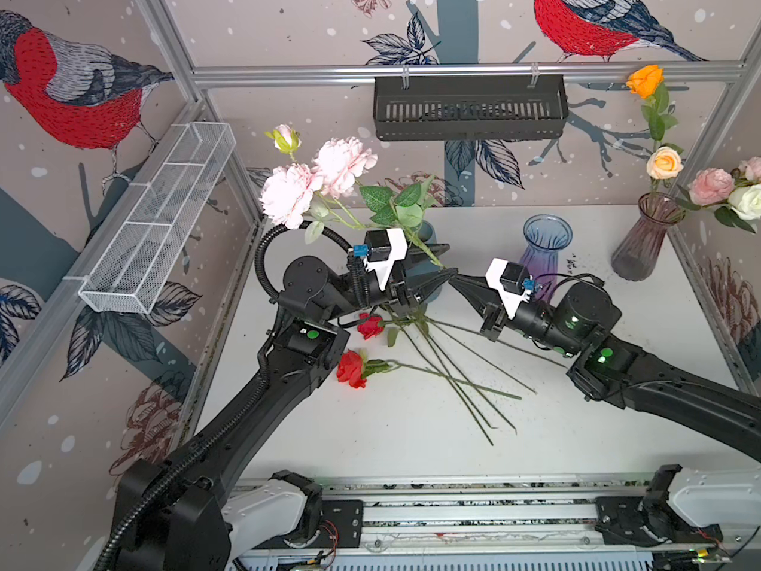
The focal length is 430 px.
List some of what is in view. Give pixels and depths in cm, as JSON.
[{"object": "white rose stem", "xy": [746, 203], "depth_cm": 66.8}, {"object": "pink carnation stem", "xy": [712, 186], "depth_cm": 82.9}, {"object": "orange rose stem", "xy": [645, 81], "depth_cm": 90.5}, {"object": "mauve glass vase", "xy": [634, 258], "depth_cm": 106.2}, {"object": "white wire mesh basket", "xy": [189, 160], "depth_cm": 91.9}, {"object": "black hanging wire basket", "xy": [431, 111], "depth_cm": 109.6}]
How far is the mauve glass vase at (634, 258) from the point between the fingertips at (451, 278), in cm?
61.2
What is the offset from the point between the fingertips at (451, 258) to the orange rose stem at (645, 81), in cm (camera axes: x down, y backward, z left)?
-36.2, -27.9, -41.0
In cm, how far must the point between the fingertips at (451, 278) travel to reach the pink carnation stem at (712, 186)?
55.6
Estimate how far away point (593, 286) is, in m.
0.556
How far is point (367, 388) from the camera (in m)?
0.910
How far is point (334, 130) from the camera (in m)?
1.100
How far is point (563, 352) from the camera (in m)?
0.606
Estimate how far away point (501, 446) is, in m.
0.843
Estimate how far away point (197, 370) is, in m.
0.990
